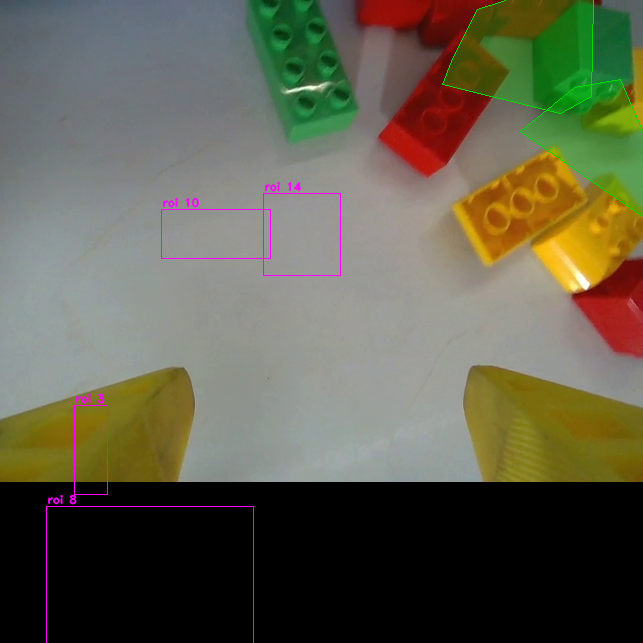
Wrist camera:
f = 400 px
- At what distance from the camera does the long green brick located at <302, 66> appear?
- 0.167 m
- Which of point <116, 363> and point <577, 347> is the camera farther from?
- Point <577, 347>
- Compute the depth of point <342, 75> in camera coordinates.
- 0.174 m
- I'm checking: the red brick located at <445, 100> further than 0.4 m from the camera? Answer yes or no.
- No
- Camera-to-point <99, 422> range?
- 0.070 m
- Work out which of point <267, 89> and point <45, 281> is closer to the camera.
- Point <45, 281>
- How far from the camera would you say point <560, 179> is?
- 0.189 m
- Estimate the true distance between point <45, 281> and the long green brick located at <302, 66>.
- 0.137 m
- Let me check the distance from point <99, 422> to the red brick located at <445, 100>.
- 0.178 m
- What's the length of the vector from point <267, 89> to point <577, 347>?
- 0.203 m
